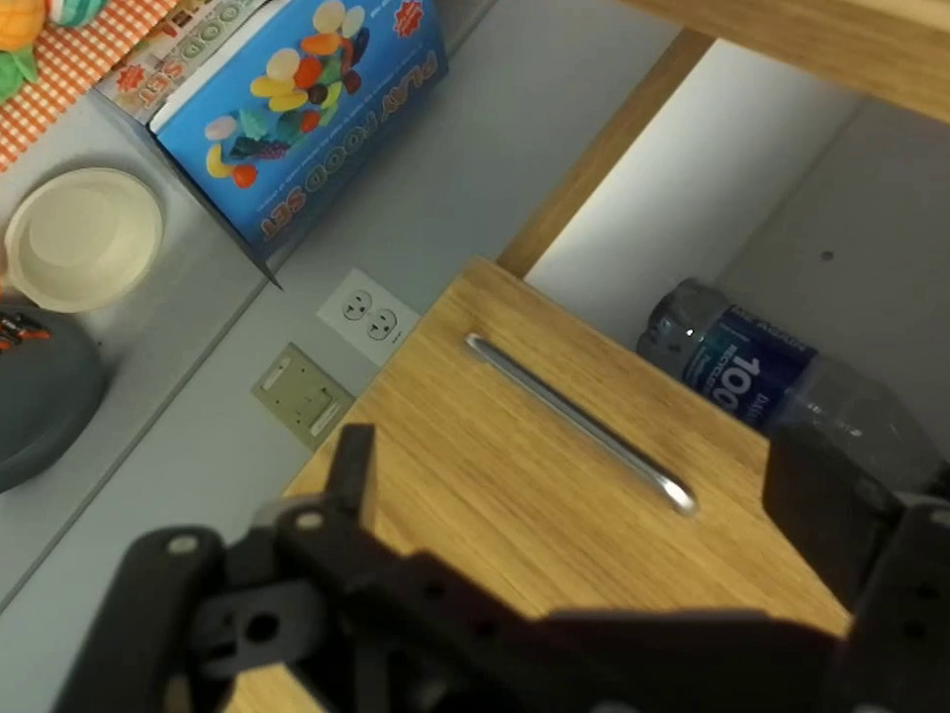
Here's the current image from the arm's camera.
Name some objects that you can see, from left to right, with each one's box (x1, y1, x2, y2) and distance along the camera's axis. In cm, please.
- white bowl: [5, 168, 162, 313], 74.7 cm
- blue play food box: [150, 0, 447, 258], 62.2 cm
- wooden cabinet: [234, 260, 847, 713], 30.0 cm

